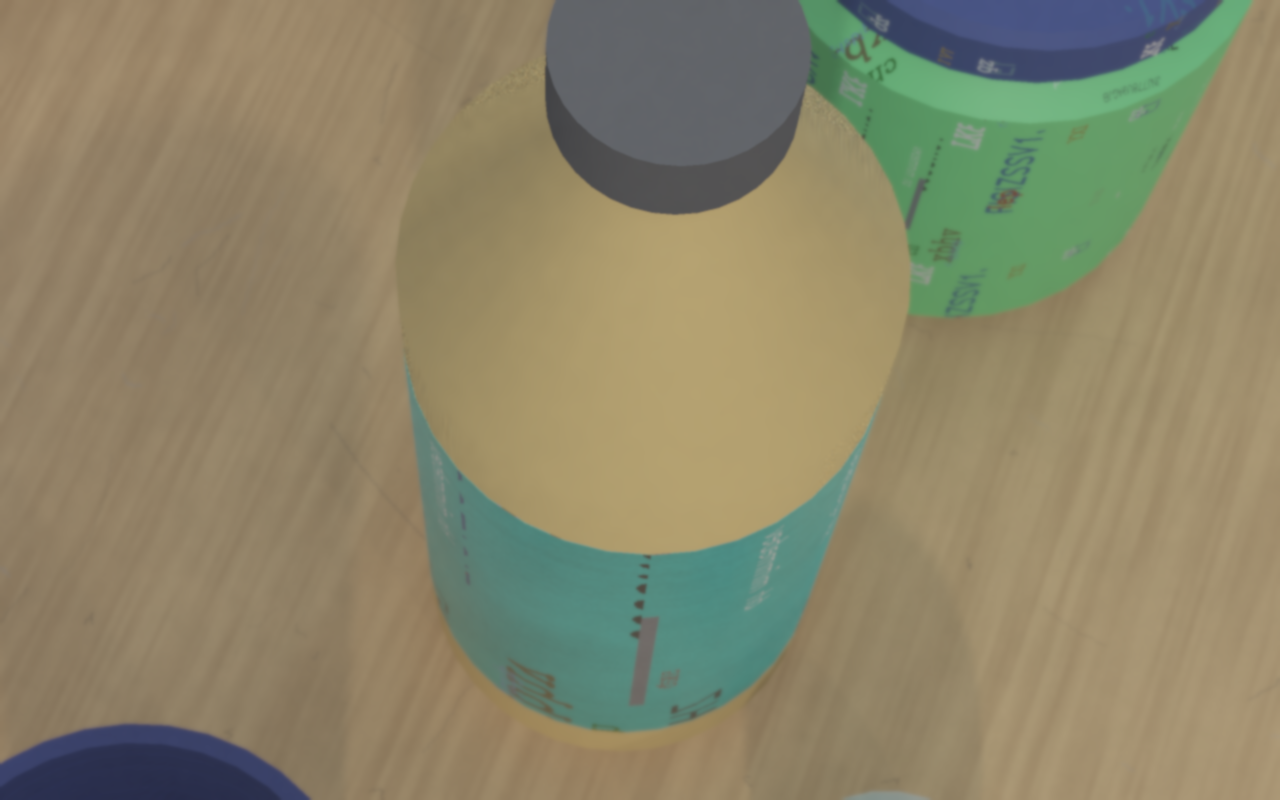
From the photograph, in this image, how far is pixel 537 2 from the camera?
524mm

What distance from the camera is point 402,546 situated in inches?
19.00

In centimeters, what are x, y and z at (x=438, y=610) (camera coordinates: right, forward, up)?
(-3.7, 47.3, -3.8)

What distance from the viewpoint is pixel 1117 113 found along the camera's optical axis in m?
0.42

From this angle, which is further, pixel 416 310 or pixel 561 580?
pixel 561 580

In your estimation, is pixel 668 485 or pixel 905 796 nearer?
pixel 668 485

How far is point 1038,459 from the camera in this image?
0.49 m

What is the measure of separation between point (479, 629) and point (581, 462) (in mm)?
104

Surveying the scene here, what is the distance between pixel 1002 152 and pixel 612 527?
11.9 centimetres

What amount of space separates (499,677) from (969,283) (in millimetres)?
114

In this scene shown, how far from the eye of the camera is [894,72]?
419 mm

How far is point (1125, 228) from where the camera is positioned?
49.4cm

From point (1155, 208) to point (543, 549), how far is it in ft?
0.64

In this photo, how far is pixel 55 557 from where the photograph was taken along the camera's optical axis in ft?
1.57

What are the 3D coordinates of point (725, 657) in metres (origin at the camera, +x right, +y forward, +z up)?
(0.014, 0.423, -0.042)

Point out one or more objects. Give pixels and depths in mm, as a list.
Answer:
- bottle [643, 361]: 322 mm

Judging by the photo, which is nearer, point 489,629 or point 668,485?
point 668,485

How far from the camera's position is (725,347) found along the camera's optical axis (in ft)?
1.06
